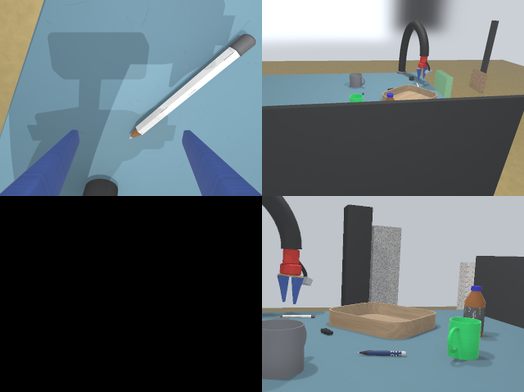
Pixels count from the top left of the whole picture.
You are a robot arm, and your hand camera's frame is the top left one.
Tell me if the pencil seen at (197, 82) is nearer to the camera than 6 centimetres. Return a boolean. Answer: False
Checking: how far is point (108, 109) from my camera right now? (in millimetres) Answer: ~122 millimetres
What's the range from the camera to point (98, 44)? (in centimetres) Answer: ~9.8 centimetres
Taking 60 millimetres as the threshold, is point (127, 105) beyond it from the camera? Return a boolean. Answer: True
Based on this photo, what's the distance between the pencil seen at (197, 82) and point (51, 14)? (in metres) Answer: ~0.107 metres
